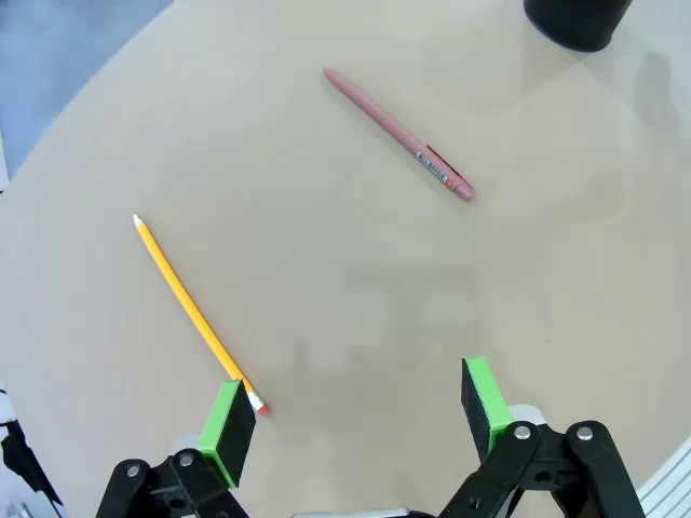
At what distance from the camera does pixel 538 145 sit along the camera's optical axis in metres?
0.242

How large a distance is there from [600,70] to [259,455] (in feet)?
1.293

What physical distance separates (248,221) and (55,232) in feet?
0.718

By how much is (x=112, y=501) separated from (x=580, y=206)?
11.37 inches

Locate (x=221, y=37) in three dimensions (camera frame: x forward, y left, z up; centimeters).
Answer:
(29.3, 11.2, 20.5)

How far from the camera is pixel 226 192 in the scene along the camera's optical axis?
27.6cm

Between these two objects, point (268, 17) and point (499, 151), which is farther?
point (268, 17)

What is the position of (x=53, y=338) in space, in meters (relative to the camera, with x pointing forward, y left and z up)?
(0.296, 0.283, -0.067)

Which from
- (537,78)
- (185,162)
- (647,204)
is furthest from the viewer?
(185,162)

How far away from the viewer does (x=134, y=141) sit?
0.976 feet

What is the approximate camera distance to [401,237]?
0.828ft

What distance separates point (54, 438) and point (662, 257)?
560 mm

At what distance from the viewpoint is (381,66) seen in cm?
26.6

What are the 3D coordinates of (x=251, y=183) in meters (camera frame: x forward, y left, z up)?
(0.273, 0.070, 0.061)

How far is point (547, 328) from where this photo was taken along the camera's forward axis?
0.758ft

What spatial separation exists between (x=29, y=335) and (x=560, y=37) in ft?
1.830

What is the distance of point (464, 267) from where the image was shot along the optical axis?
0.244 m

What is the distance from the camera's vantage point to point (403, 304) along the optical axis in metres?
0.248

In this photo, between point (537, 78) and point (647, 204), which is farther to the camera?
point (537, 78)

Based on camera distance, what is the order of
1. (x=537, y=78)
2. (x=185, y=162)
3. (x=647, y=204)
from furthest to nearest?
(x=185, y=162) → (x=537, y=78) → (x=647, y=204)

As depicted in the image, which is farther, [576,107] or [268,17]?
[268,17]

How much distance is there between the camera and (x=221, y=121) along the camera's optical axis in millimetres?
283

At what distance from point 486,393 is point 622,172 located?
0.740 ft
